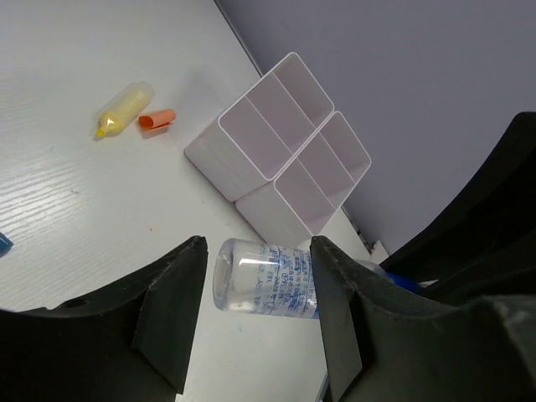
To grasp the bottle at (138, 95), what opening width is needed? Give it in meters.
About 0.025 m across.
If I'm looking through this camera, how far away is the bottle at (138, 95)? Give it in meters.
Its depth is about 0.366 m.
